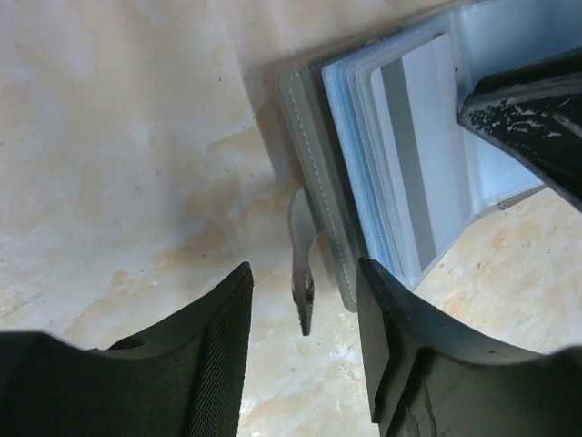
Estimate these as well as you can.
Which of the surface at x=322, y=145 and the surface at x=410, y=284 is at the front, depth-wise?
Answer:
The nearer one is the surface at x=322, y=145.
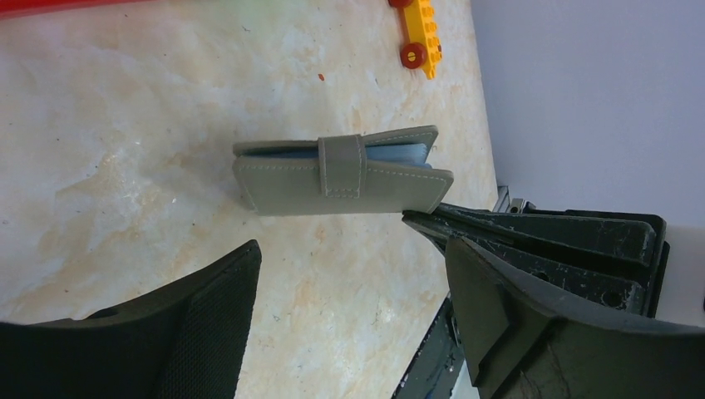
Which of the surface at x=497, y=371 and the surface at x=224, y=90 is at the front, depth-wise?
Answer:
The nearer one is the surface at x=497, y=371.
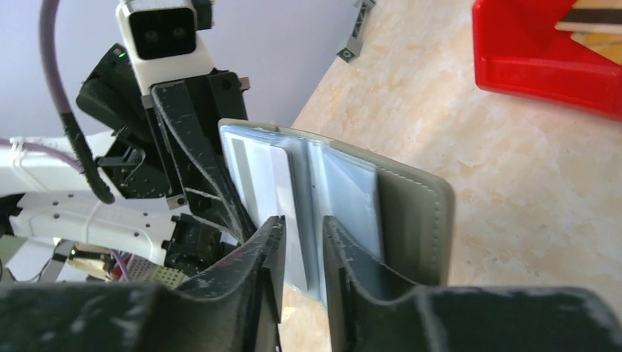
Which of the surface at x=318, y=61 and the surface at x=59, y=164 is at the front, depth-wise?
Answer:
The nearer one is the surface at x=59, y=164.
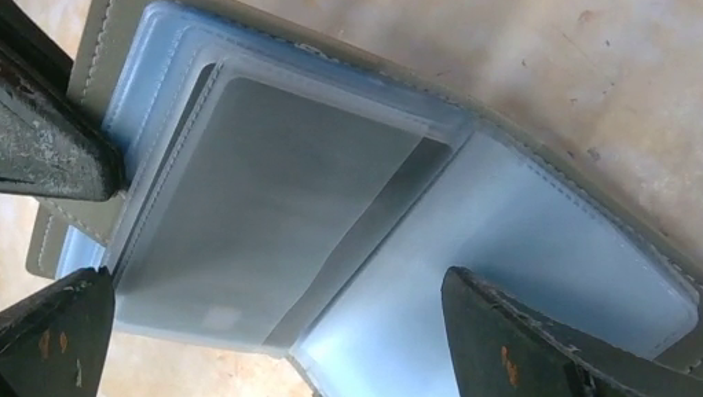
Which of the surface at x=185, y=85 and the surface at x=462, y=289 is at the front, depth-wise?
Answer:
The nearer one is the surface at x=185, y=85.
